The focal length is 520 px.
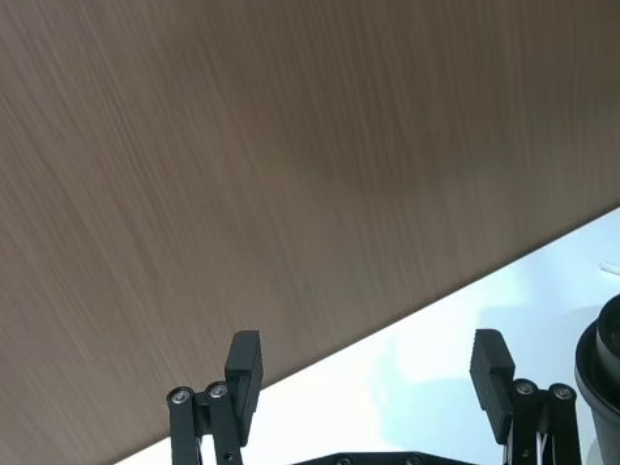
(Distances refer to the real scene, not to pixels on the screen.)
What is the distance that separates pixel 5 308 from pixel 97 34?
17.9 cm

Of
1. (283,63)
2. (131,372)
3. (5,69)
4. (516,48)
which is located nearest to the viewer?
(5,69)

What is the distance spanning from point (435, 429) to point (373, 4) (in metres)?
0.29

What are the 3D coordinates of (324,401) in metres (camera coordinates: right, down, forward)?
(0.011, 0.128, 0.387)

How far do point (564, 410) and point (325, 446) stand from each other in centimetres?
23.5

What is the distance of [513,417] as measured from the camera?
0.470ft

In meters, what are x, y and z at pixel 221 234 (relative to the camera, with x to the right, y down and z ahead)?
(-0.063, 0.001, 0.372)

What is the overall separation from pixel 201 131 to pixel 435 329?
24.1 centimetres

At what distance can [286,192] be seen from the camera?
1.248 ft

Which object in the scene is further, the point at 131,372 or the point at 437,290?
the point at 437,290

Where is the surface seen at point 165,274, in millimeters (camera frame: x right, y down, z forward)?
(-100, 30, 366)

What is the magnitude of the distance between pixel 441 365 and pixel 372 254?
0.341ft

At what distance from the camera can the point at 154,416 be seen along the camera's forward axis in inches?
15.48

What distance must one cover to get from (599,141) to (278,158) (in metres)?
0.33

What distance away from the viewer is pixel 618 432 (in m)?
0.19

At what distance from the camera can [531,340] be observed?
0.37m

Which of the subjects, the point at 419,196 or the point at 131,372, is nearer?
the point at 131,372

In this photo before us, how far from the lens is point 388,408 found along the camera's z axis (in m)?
0.36

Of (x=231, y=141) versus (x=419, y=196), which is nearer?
(x=231, y=141)

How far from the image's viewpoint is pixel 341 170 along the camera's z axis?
391mm

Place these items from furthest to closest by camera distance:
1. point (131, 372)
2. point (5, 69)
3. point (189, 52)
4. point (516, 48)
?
point (516, 48) → point (131, 372) → point (189, 52) → point (5, 69)

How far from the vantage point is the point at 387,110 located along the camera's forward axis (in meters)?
0.39

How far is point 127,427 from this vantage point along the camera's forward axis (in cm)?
38.8
